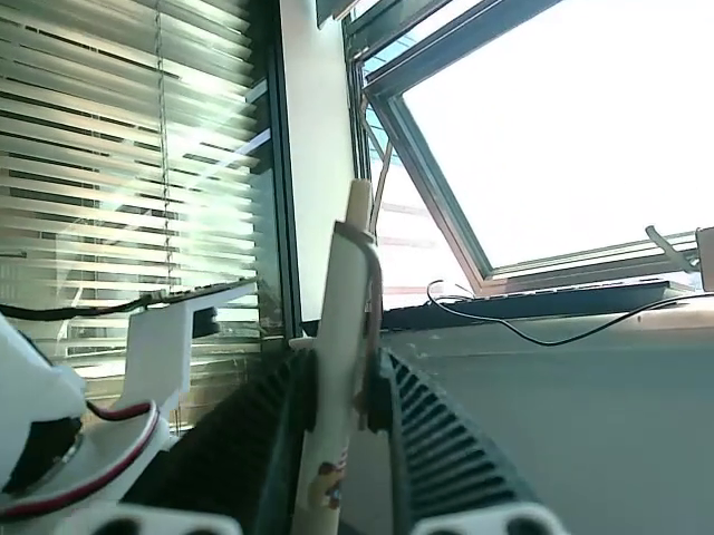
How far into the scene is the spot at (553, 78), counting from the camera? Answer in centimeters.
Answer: I'd estimate 75.1 cm.
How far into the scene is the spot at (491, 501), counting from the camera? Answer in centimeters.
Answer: I'd estimate 8.1 cm.
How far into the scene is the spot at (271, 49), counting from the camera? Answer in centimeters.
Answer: I'd estimate 86.0 cm.
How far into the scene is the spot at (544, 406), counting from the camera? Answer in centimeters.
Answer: I'd estimate 48.4 cm.
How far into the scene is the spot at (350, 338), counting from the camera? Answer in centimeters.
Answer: I'd estimate 12.1 cm.
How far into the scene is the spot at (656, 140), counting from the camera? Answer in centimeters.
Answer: I'd estimate 71.6 cm.
